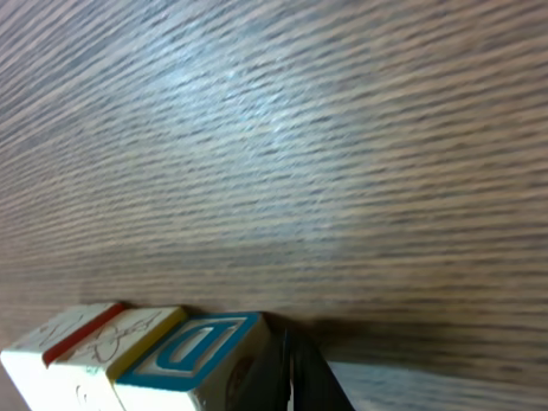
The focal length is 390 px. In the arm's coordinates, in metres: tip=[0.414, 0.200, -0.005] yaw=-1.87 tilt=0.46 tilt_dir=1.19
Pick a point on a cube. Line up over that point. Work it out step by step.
Cube: pixel (178, 386)
Spot straight below the gripper: (302, 335)
Error right in the image ≈ -0.019 m
Error up in the image ≈ -0.002 m
Image right, in the arm's axes = (cos(yaw), sin(yaw)) = (cos(-1.87), sin(-1.87)) = (-0.295, -0.956)
Image up, in the arm's axes = (-sin(yaw), cos(yaw)) = (0.956, -0.295)
Move = error right × image right + error up × image up = -0.019 × (-0.295, -0.956) + (-0.002) × (0.956, -0.295) = (0.004, 0.019) m
Goal = tip + move = (0.414, 0.200) + (0.004, 0.019) = (0.418, 0.219) m
Distance to move = √(0.004² + 0.019²) = 0.019 m
Lined up before the move (within 0.02 m)? 0.019 < 0.02, so yes
